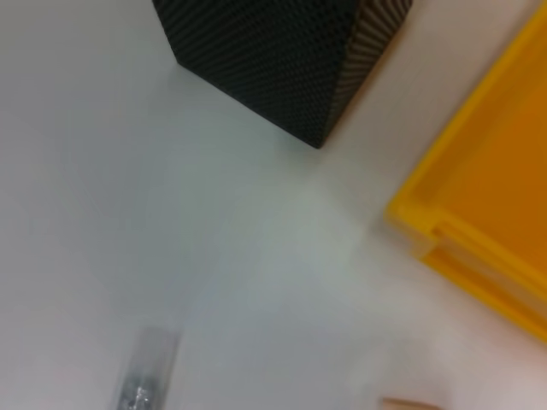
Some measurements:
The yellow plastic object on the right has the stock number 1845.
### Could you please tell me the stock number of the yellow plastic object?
The stock number of the yellow plastic object is 1845.

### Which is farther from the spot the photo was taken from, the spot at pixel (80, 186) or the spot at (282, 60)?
The spot at pixel (80, 186).

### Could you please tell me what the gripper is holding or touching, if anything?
Nothing that can be seen

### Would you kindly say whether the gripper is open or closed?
I can't tell from this photo, as the gripper's fingers aren't clearly visible.

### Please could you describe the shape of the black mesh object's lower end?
Boxy, with straight edges

